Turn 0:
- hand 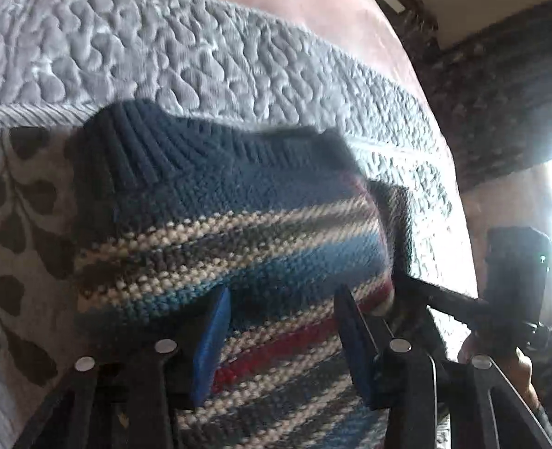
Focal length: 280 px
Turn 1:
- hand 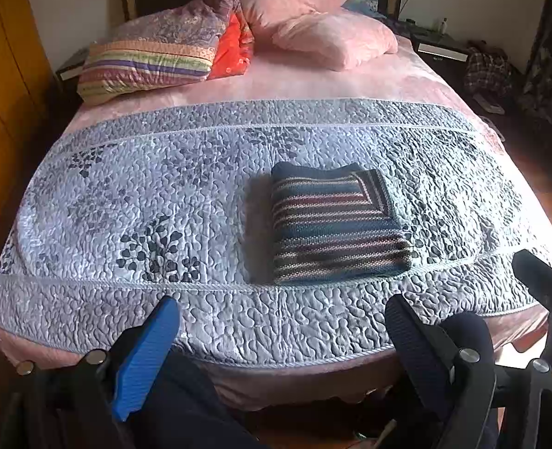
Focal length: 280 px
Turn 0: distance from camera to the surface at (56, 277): 4.3 inches
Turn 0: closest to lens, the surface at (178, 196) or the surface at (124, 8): The surface at (178, 196)
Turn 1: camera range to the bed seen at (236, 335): 17.7 inches
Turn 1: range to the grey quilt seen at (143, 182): 25.9 inches
